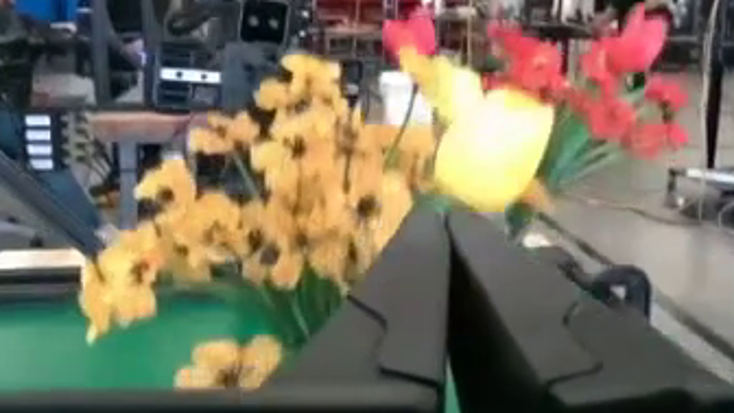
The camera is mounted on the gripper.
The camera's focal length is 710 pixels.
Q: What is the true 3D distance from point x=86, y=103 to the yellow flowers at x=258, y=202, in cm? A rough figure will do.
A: 215cm
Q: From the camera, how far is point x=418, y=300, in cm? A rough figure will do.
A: 8cm
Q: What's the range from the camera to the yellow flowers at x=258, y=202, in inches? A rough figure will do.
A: 12in
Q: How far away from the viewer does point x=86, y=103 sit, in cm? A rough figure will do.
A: 225cm
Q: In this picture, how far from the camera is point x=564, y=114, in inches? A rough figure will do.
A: 22in
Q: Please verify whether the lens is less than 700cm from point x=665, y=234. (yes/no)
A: yes
